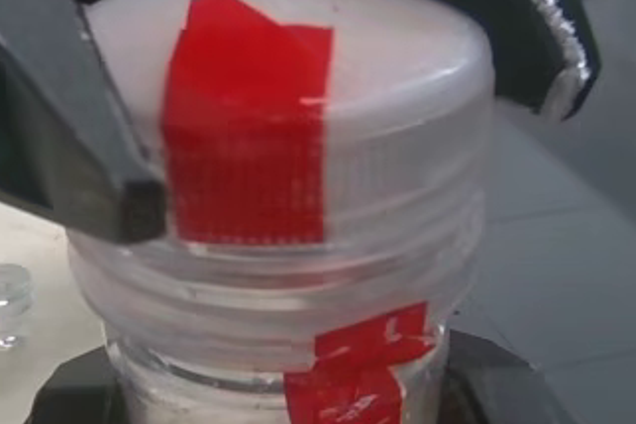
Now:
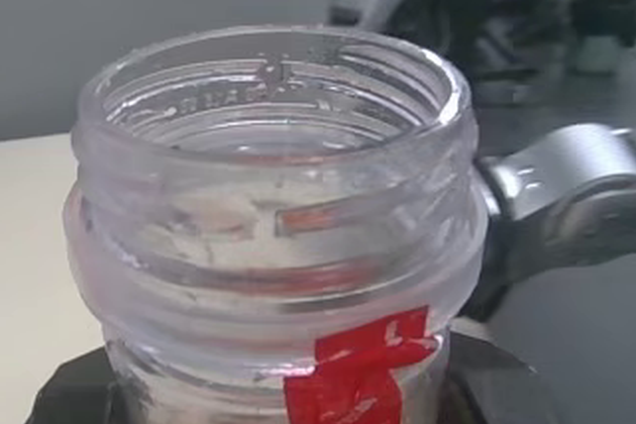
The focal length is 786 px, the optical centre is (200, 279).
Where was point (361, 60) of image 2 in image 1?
moved
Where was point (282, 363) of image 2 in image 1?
moved
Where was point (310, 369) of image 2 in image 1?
moved
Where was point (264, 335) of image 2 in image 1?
moved
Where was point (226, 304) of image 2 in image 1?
moved
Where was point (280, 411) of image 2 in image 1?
moved
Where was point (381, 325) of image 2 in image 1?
on the gripper
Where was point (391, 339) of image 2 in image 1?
on the gripper
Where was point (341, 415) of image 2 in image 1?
on the gripper
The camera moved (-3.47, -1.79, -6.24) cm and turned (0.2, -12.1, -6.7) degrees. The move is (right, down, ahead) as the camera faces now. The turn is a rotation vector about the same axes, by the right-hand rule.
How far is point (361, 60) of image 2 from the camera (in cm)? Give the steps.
Same point in image 1: it moved, so can't triangulate
Estimated depth ≈ 7.8 cm
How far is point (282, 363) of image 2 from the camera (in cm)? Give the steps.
Same point in image 1: it moved, so can't triangulate
Estimated depth ≈ 6.4 cm
